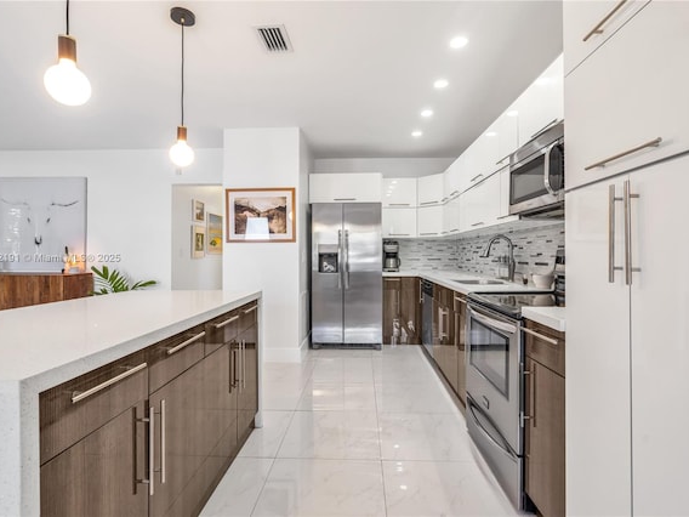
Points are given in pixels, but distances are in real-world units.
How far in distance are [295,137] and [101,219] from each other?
3.20 metres

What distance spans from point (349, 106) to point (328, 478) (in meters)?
3.03

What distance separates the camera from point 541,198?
6.13 ft

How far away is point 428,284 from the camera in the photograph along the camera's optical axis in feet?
12.9

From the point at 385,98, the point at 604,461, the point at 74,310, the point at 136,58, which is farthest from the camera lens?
the point at 385,98

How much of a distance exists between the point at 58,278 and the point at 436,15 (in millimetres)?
4655

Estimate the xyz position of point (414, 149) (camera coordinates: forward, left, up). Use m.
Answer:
(4.75, -0.96, 1.48)

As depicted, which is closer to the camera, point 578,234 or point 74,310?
point 578,234

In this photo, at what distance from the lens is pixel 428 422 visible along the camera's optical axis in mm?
2466

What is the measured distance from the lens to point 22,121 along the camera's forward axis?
4.00 meters

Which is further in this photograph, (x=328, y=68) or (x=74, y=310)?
(x=328, y=68)

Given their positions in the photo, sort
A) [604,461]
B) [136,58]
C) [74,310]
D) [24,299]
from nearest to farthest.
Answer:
[604,461] < [74,310] < [136,58] < [24,299]

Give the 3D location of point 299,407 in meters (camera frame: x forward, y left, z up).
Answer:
(2.75, 0.35, -1.16)

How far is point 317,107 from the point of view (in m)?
3.41

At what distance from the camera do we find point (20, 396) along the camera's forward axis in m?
0.68

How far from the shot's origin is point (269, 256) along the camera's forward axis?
13.3 feet

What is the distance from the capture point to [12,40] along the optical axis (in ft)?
7.98

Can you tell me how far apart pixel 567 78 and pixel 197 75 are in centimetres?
268

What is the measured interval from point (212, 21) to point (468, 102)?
227cm

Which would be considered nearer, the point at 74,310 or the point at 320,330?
the point at 74,310

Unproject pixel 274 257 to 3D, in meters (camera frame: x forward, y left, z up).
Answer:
(4.05, 0.80, 0.01)

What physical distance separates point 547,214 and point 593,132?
1125mm

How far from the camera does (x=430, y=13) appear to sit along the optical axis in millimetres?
2081
